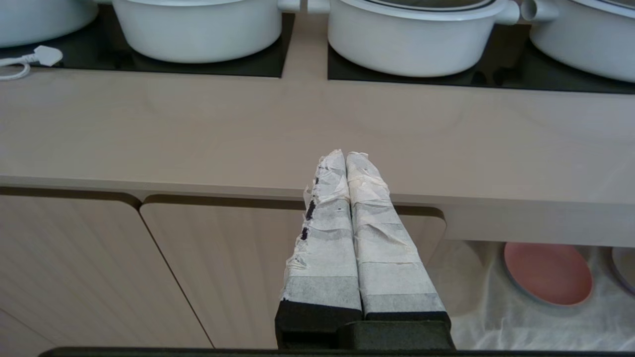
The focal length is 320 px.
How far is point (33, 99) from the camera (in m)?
0.504
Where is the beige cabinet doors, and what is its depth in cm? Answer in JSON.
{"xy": [223, 267], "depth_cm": 50.9}
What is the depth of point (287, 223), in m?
0.424
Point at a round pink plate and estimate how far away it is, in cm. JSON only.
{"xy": [546, 272], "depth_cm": 78.4}
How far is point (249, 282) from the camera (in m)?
0.540
